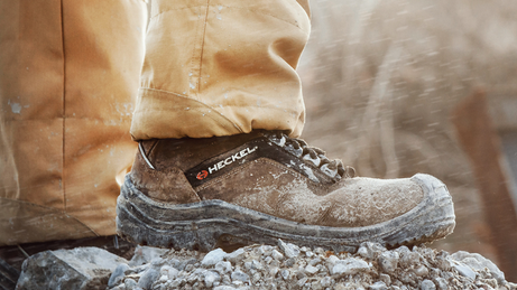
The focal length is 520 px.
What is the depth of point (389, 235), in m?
0.457
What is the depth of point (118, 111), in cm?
62.2
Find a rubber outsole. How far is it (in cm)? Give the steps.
Pixel: (271, 227)
Opposite edges: (117, 224), (453, 224)
Size in the image = 453 - 117 = 336 px
True size ≈ 30.7 cm
Distance = focal length · true size / size in the image = 520 · 30.7 / 336 = 47.5 cm
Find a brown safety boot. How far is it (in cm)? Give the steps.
Pixel: (271, 198)
Opposite edges: (123, 188), (453, 212)
Size in the image = √((453 - 123)² + (212 - 188)²) = 331 px
True size ≈ 30.4 cm
Distance = focal length · true size / size in the image = 520 · 30.4 / 331 = 47.8 cm
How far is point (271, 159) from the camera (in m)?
0.486
